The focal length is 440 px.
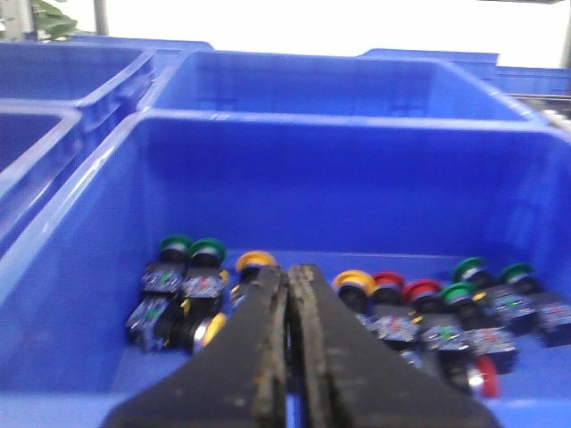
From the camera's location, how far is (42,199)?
322 mm

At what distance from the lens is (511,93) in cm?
111.7

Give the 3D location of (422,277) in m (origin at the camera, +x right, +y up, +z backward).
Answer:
(0.147, -0.088, -0.475)

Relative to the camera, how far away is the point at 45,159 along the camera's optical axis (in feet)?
1.110

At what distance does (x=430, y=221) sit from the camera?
0.482 metres

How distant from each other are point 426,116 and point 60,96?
0.588 meters

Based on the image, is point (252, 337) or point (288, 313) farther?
point (288, 313)

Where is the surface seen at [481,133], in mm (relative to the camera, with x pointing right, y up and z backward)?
(192, 62, -436)

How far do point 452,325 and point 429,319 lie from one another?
1.9 cm

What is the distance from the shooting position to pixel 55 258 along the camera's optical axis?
0.246 m

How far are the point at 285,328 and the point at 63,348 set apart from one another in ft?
0.695

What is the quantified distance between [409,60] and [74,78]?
0.529 metres

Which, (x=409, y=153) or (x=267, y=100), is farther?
(x=267, y=100)

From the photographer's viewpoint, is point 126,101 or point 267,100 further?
point 267,100

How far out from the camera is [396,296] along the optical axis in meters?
0.404

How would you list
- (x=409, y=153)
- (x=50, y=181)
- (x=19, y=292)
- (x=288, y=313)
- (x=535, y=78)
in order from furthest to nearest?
(x=535, y=78) > (x=409, y=153) > (x=50, y=181) > (x=19, y=292) > (x=288, y=313)

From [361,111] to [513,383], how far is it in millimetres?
476

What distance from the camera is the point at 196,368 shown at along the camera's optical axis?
0.220ft

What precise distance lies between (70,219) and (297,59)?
512mm

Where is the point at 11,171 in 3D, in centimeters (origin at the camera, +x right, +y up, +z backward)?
(-18.8, 1.7, -30.4)

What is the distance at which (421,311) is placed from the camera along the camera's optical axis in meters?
0.394

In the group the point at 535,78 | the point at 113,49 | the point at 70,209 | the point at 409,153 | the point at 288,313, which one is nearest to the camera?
the point at 288,313

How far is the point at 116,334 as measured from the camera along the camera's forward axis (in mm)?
340
